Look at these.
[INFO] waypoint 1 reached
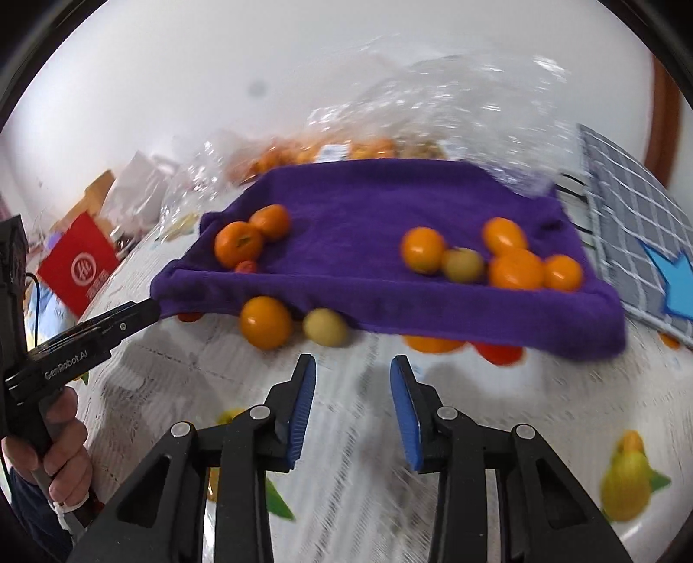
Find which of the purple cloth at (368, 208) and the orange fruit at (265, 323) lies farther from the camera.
purple cloth

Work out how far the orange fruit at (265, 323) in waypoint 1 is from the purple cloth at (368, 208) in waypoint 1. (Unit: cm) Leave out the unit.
17.2

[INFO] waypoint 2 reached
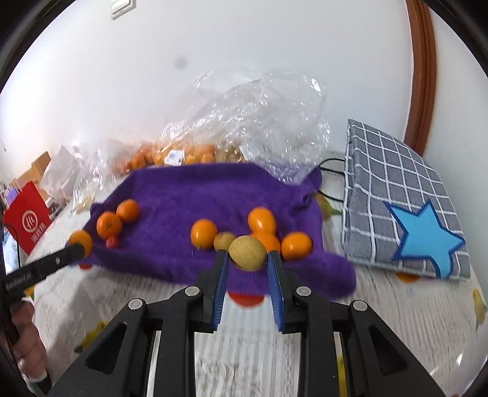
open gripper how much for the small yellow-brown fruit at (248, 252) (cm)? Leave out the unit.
2.5

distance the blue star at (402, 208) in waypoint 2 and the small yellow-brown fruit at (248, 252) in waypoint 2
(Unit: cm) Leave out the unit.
26.3

